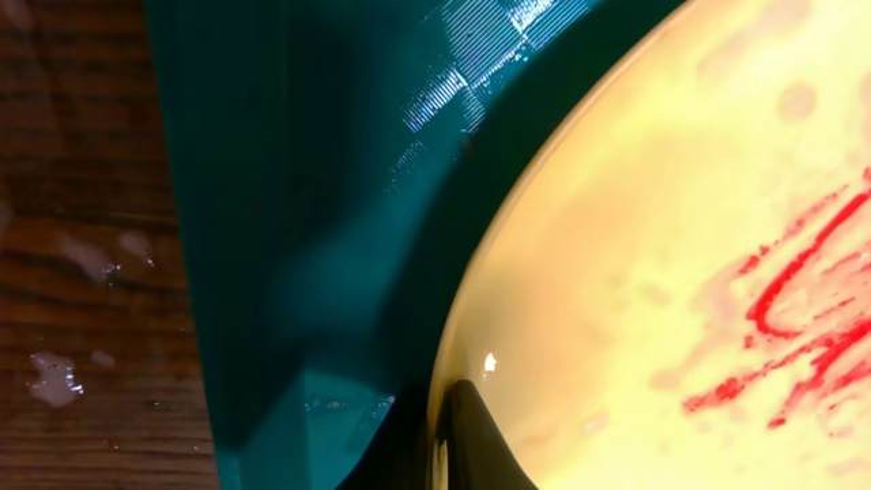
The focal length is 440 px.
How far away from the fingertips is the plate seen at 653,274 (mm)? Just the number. 55
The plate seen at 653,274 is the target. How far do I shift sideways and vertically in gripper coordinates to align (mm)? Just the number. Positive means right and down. [47, -25]
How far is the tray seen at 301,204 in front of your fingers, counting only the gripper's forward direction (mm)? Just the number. 6
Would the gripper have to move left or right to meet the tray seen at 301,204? left
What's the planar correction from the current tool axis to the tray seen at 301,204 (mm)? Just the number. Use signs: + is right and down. [-24, -43]
